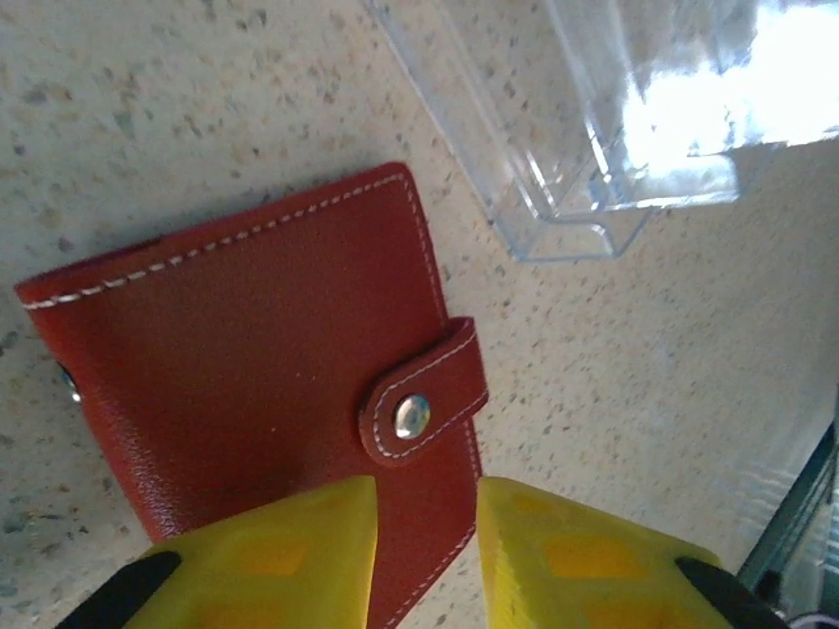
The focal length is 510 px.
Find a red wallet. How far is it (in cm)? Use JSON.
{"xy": [245, 350], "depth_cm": 8.8}
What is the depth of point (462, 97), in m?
0.133
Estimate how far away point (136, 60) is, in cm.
8.5
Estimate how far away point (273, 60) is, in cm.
10.0
